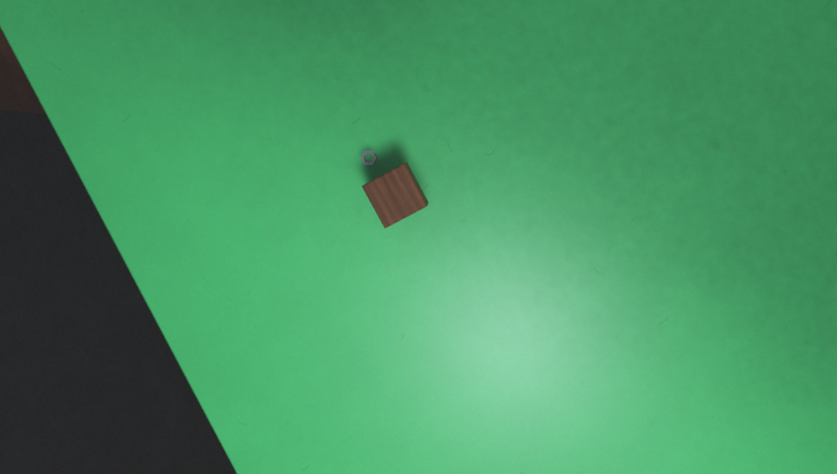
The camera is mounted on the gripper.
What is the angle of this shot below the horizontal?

approx. 81°

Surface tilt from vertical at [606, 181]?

approx. 90°

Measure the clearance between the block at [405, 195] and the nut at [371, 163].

approx. 0.9cm

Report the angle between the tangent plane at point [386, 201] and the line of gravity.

approx. 90°

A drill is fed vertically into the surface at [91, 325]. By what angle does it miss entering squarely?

approx. 90°

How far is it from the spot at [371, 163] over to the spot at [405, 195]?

approx. 4.1cm

